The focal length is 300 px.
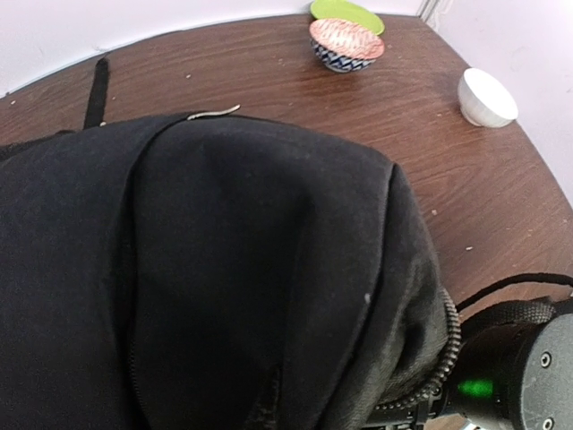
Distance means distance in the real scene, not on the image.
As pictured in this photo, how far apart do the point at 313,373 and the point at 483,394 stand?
7.5cm

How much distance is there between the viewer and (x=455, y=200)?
37.6 cm

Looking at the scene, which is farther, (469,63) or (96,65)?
(469,63)

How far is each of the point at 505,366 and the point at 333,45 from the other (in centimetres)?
44.6

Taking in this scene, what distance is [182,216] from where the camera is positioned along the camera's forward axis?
0.360ft

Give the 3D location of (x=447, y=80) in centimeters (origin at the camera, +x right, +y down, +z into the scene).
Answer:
(30.5, -28.7, 50.2)

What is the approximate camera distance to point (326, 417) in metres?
0.065

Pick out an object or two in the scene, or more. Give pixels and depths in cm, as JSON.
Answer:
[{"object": "white bowl", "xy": [488, 97], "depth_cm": 42.9}]

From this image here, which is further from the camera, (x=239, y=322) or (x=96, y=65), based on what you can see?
(x=96, y=65)

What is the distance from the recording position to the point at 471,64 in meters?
0.608

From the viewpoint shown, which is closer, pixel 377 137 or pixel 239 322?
pixel 239 322

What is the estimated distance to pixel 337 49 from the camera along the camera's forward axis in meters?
0.387

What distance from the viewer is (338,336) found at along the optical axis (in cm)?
7.1

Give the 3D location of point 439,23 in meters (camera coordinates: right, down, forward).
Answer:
(0.397, -0.548, 0.635)

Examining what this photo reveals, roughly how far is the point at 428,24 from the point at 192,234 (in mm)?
876

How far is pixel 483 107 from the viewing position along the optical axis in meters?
0.399

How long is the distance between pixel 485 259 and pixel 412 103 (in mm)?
269

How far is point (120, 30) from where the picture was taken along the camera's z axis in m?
0.380
